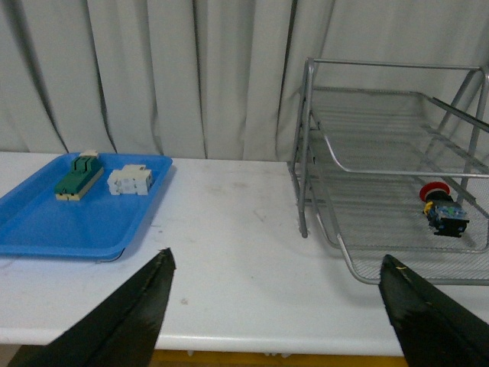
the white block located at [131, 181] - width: 84 mm.
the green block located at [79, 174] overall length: 118 mm.
